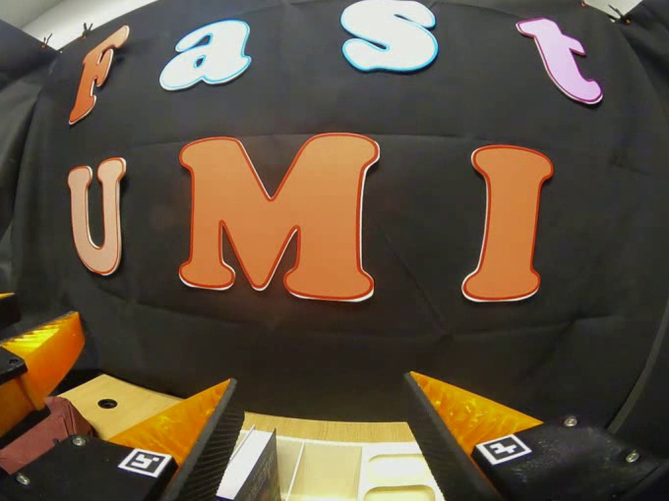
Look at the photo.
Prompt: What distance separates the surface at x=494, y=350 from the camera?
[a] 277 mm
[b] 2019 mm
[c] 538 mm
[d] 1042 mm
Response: [c] 538 mm

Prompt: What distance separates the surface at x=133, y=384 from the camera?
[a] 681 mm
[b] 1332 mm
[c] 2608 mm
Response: [a] 681 mm

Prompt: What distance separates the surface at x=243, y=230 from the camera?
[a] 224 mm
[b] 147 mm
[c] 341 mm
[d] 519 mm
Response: [d] 519 mm

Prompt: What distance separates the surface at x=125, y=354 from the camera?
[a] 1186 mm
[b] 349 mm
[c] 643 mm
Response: [c] 643 mm

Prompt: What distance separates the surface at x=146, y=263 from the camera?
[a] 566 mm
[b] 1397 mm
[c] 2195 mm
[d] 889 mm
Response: [a] 566 mm

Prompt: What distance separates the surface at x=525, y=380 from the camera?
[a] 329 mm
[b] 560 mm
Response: [b] 560 mm

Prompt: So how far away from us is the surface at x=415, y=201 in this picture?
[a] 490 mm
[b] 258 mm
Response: [a] 490 mm

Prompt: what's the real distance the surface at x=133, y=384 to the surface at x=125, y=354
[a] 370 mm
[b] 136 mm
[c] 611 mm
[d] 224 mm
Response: [b] 136 mm

